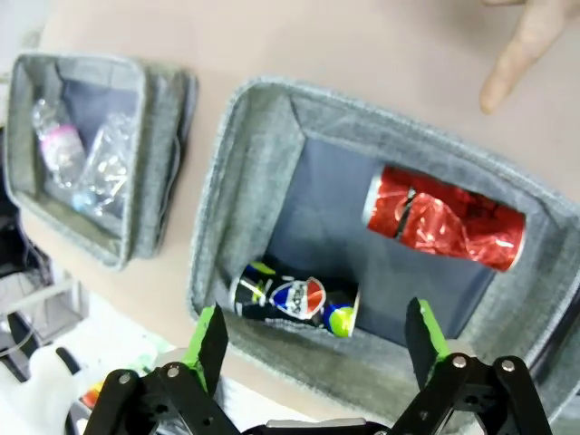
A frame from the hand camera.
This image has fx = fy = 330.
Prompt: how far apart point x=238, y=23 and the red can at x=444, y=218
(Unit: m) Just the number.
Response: 0.263

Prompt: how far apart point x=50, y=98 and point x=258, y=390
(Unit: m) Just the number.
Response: 0.503

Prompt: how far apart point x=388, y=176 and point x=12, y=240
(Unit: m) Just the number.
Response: 2.679

